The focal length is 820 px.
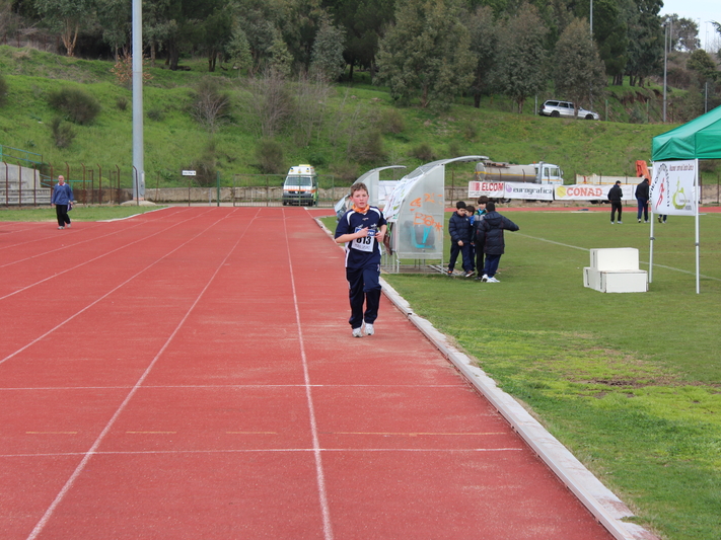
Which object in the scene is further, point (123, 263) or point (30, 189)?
point (30, 189)

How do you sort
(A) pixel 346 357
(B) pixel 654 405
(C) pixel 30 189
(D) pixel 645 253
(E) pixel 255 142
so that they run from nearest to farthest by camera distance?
1. (B) pixel 654 405
2. (A) pixel 346 357
3. (D) pixel 645 253
4. (C) pixel 30 189
5. (E) pixel 255 142

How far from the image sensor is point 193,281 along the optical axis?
1569 cm

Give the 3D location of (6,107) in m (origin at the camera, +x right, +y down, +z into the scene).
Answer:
(-28.23, -12.94, 65.35)

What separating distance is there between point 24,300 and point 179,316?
308 cm

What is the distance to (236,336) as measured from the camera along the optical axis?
10.2 m

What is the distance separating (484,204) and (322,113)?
63410mm

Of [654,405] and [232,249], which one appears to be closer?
[654,405]

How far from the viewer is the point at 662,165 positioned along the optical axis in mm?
14922

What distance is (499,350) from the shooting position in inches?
365

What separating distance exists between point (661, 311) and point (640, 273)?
86.1 inches

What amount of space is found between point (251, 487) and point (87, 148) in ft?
204

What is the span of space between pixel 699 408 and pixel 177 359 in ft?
17.1

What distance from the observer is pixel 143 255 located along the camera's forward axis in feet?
67.2

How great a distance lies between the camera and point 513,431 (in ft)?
20.4

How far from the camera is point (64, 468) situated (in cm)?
540

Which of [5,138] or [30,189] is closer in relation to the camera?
[30,189]

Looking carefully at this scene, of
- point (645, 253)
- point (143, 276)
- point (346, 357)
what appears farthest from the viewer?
point (645, 253)

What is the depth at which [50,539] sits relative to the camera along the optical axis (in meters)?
4.32

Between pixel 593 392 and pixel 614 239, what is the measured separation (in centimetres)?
1916

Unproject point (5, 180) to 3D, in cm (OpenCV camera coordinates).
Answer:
(-2057, -517, 4749)

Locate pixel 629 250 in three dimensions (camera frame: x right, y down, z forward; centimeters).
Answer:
(479, -34, 1455)

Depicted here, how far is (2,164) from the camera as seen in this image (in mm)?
51376
